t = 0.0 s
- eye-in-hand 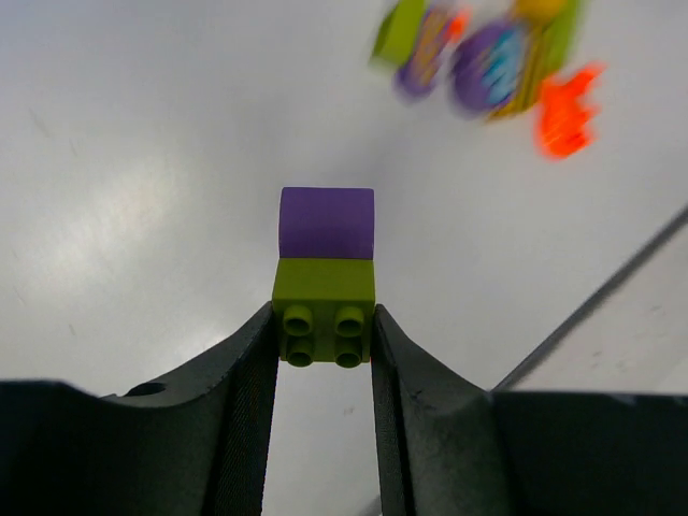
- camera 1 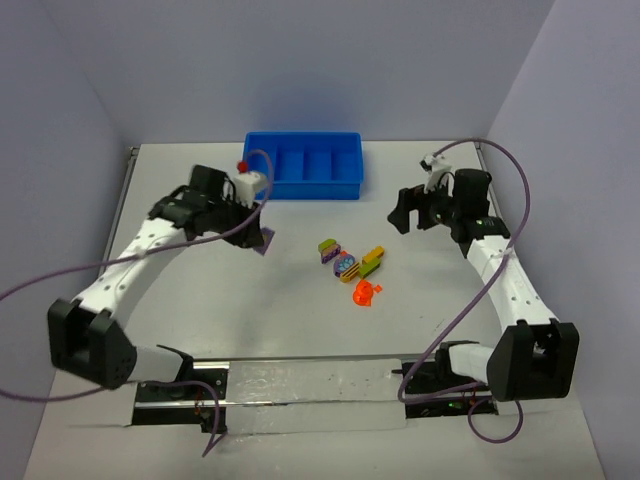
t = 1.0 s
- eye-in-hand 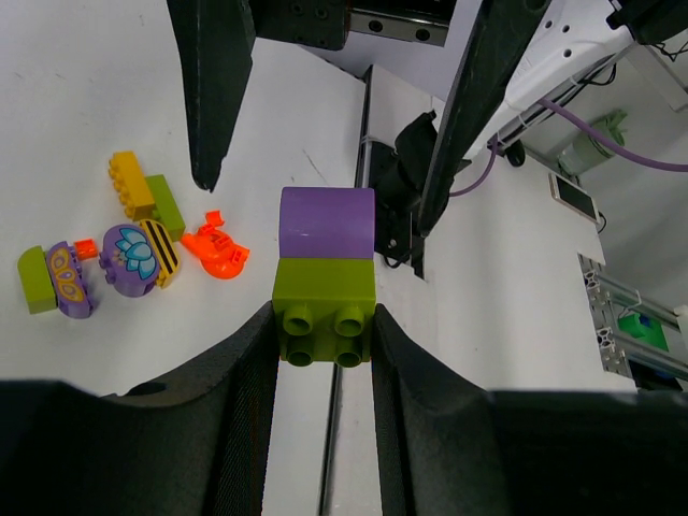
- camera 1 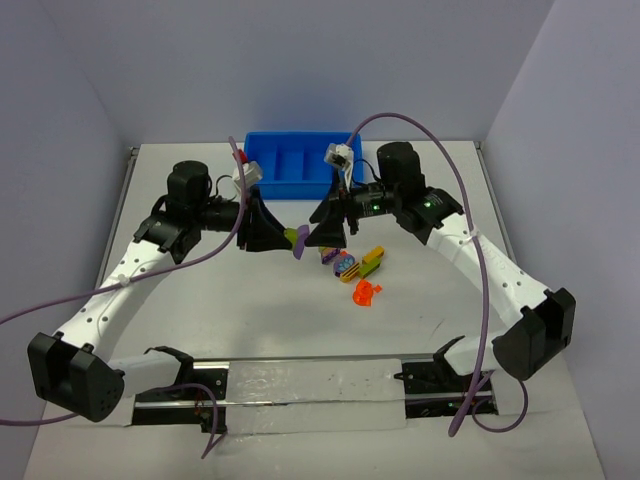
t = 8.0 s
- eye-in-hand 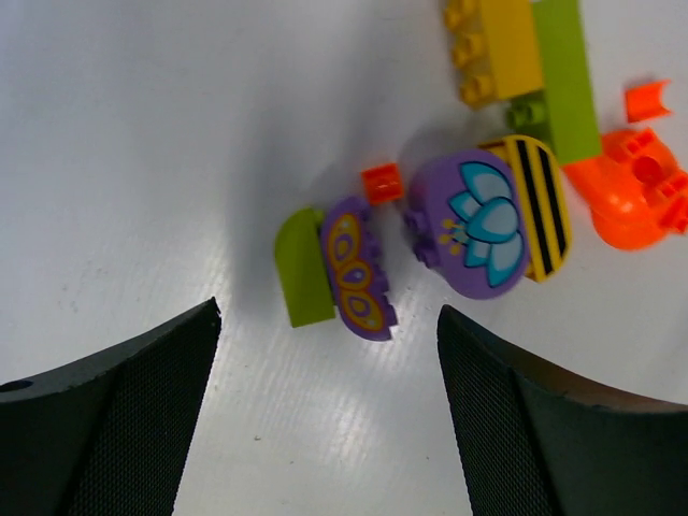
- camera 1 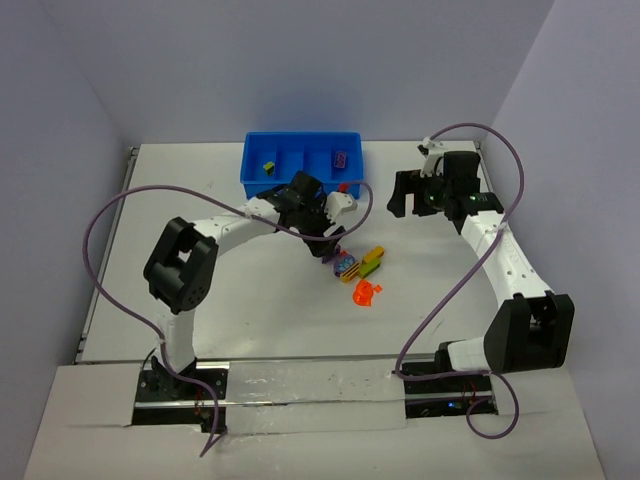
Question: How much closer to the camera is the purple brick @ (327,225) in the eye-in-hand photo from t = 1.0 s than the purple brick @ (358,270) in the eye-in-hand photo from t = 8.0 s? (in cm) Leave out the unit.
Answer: 3.4

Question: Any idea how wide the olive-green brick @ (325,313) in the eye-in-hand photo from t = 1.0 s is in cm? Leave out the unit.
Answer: 3.0

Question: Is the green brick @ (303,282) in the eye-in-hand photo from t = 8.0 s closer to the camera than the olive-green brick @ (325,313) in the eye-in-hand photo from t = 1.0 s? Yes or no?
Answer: No

